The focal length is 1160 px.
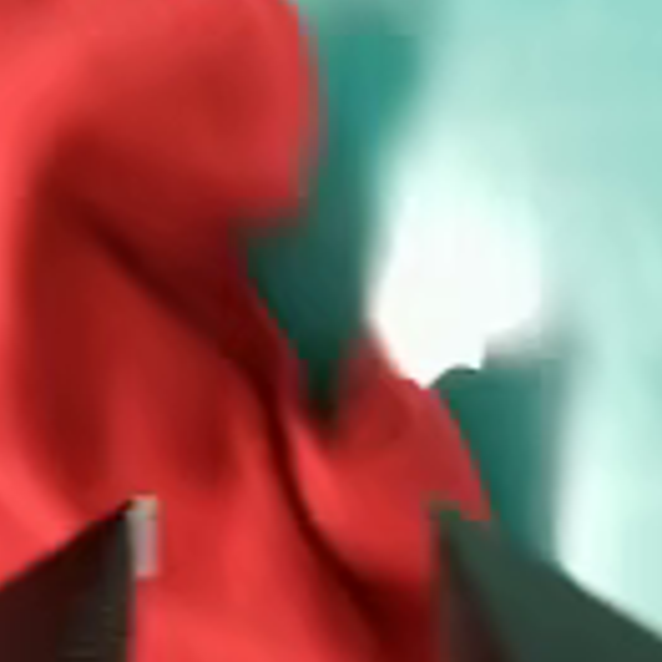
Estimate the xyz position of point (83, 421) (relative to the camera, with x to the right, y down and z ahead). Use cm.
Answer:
(-5.2, 1.9, 23.9)

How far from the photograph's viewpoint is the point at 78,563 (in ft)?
0.454

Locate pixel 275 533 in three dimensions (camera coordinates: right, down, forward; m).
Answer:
(-0.011, 0.041, 0.234)

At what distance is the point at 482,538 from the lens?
0.491 feet

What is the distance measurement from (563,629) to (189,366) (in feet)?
0.438

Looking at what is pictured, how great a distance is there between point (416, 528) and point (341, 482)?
1.8 centimetres

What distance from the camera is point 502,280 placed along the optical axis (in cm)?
27.2

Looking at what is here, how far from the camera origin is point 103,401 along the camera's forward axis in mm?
239

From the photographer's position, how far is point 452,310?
278 millimetres

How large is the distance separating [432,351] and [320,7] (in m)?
0.088

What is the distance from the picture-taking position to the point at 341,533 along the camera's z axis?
232 mm

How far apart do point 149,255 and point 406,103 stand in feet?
0.243

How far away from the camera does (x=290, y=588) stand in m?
0.231

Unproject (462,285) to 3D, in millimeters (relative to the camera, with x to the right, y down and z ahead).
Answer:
(31, -11, 276)

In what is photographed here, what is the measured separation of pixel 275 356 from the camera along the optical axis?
0.254 meters

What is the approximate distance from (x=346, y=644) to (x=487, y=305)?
0.289ft

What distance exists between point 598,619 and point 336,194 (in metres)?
0.176

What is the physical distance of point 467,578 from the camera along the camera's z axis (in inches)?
5.49

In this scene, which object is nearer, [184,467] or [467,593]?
[467,593]

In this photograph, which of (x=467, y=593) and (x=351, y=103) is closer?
(x=467, y=593)

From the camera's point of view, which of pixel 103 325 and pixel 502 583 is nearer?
pixel 502 583
